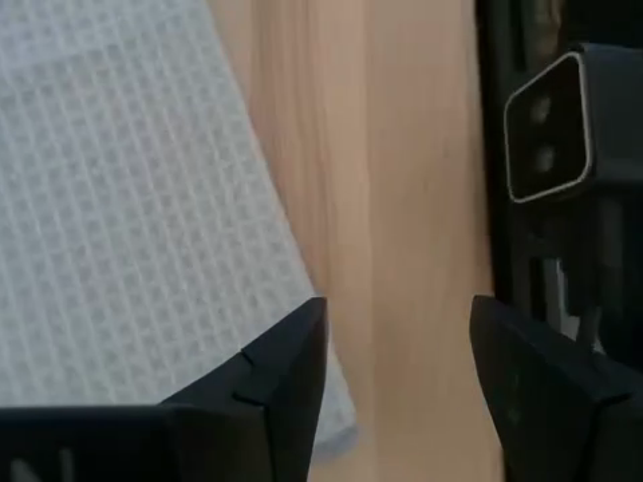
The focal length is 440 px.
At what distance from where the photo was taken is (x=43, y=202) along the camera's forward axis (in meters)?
0.162

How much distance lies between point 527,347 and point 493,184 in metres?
0.112

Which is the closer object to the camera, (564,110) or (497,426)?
(497,426)

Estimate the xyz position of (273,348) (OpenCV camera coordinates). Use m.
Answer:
(-0.008, 0.019, 0.077)

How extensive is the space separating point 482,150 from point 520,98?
1.15 inches

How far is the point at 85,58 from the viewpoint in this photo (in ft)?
0.563

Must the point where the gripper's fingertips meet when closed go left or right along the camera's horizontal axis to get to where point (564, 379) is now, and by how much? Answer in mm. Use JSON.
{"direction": "right", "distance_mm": 18}

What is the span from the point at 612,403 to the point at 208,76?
0.551ft

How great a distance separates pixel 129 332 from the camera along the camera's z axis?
0.157m

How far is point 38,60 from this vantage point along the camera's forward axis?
170mm

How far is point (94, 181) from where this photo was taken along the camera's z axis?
164mm

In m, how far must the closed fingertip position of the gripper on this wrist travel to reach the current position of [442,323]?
0.062

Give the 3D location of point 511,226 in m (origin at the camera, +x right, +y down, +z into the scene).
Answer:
(0.076, -0.006, 0.168)

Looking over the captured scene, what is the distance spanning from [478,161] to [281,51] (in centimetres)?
9.2

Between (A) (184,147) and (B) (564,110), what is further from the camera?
(A) (184,147)

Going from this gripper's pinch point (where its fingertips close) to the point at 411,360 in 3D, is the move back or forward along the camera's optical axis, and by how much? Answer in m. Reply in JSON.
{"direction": "forward", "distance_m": 0.052}

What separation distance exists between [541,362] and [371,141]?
0.120m

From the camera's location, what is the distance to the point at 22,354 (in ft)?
0.507

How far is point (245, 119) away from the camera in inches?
6.74

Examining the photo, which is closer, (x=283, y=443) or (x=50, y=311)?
(x=283, y=443)

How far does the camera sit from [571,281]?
142mm

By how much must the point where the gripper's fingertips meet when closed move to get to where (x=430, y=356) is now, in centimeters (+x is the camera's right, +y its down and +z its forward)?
(2.2, 2.4, 5.3)

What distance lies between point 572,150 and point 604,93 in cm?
1.8

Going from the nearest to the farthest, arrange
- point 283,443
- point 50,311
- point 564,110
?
1. point 283,443
2. point 564,110
3. point 50,311

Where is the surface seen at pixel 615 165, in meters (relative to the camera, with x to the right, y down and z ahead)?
(0.085, -0.022, 0.118)

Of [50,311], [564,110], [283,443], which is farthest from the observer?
[50,311]

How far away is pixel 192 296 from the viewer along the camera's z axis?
0.525ft
